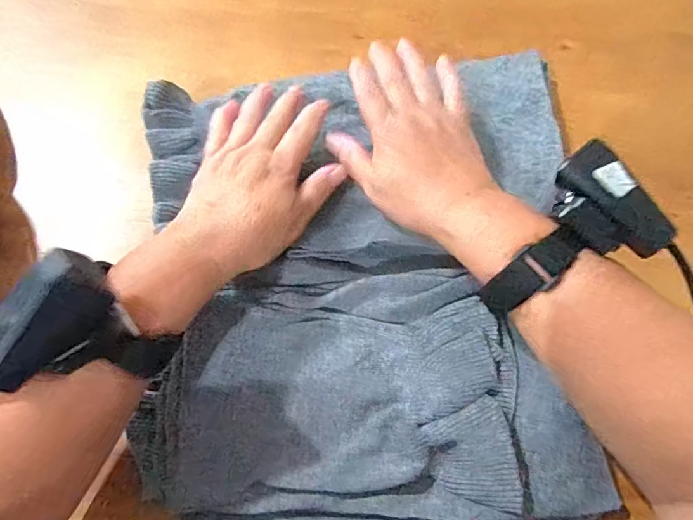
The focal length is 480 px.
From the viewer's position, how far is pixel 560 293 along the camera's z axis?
0.26 m

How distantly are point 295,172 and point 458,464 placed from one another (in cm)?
21.4

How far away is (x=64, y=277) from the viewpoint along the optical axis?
0.21 metres

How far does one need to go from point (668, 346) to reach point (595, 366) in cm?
3.5

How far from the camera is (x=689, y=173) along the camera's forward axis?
39.1 cm

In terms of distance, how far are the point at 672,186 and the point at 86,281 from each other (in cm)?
41.9

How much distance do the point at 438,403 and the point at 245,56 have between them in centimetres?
34.1

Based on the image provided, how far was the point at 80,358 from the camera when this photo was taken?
0.23m

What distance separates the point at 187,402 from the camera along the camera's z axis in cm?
31.1

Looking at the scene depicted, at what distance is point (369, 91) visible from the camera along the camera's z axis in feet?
1.17

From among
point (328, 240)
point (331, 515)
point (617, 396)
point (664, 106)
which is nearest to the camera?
point (617, 396)

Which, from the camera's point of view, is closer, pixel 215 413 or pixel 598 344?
pixel 598 344

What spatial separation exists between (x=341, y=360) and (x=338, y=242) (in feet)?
0.28

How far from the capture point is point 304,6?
1.527ft

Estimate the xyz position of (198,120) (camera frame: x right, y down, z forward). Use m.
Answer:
(-0.115, -0.107, 0.390)

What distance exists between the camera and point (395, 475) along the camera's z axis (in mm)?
284

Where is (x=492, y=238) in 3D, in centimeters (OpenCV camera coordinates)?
(8.4, -1.2, 27.6)

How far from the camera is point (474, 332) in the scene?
303mm

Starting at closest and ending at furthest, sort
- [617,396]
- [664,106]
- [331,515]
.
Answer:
1. [617,396]
2. [331,515]
3. [664,106]

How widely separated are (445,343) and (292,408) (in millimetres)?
108

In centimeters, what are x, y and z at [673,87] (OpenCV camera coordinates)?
(27.6, -14.3, 41.7)

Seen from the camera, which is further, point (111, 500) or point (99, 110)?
point (99, 110)
